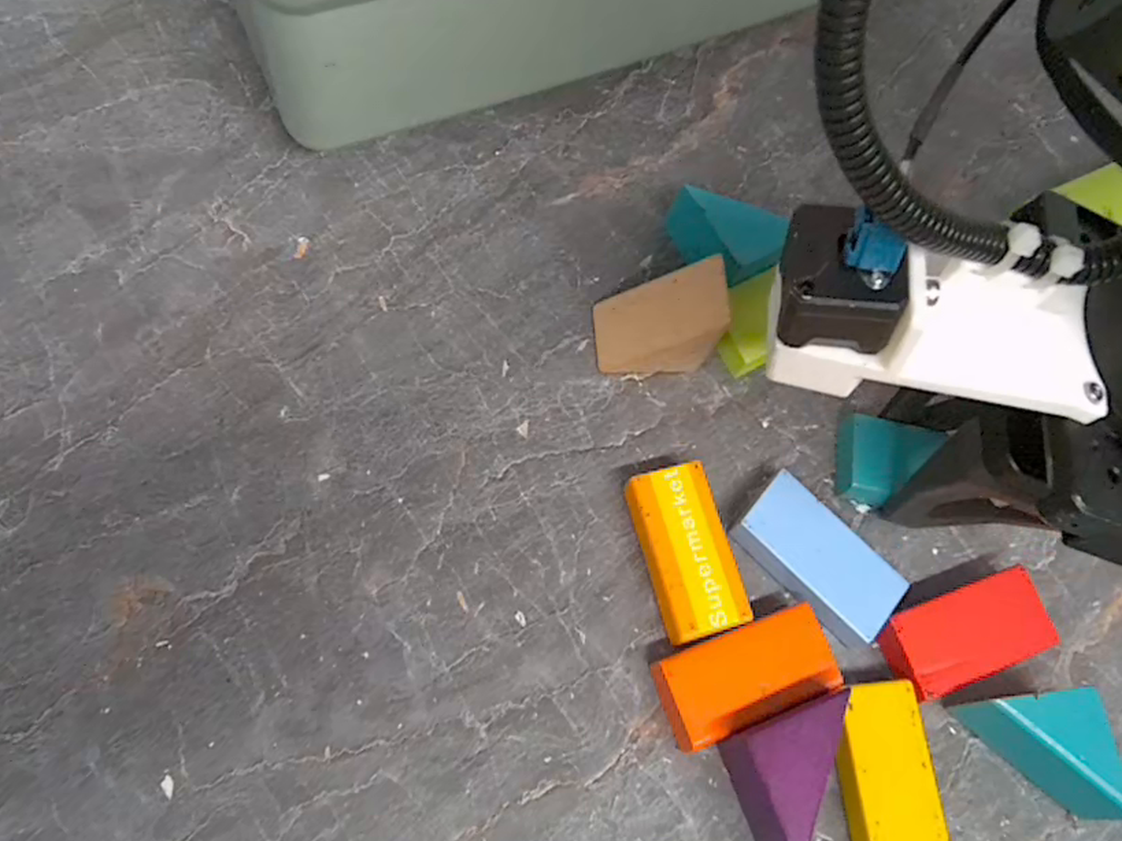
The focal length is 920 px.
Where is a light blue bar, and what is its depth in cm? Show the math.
Position in the image: (814, 558)
Opposite edges: (755, 502), (887, 623)
Span in pixels = sqrt((887 - 755)^2 + (623 - 502)^2) = 179 px
Physical span: about 6.1 cm
Distance from the camera = focal length * physical span / span in pixels = 920 * 6.1 / 179 = 31.4 cm
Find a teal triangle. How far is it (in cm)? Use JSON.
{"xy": [1044, 752], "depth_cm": 31.1}
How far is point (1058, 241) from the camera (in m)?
0.269
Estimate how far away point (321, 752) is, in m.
0.305
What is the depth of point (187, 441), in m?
0.334
